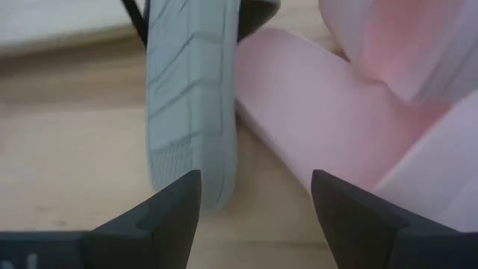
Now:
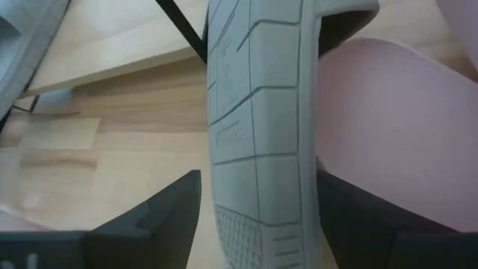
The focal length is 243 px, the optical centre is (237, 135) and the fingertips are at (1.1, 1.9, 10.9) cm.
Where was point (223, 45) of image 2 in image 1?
[166, 15]
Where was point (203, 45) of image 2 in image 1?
[143, 22]
